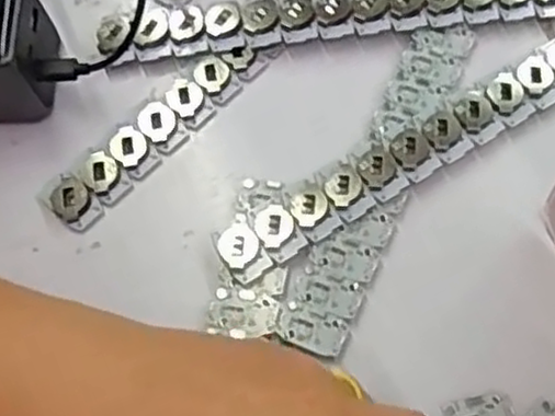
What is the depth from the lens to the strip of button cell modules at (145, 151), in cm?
37.4
